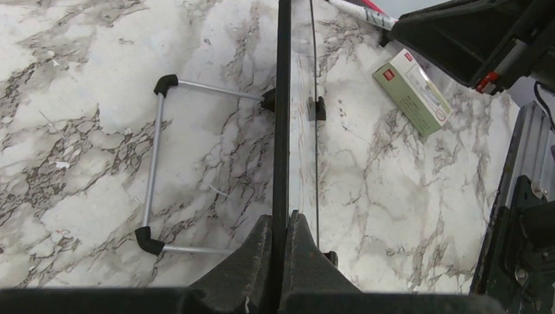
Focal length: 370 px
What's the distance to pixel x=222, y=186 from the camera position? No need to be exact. Approximately 33 cm.
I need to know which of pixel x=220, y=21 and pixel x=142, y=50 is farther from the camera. Pixel x=220, y=21.
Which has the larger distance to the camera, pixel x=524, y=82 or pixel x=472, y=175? Pixel x=524, y=82.
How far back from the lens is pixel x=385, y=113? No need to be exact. Approximately 48 cm.
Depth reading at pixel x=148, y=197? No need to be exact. Approximately 29 cm.
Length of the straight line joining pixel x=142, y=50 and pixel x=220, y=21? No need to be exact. Approximately 10 cm.
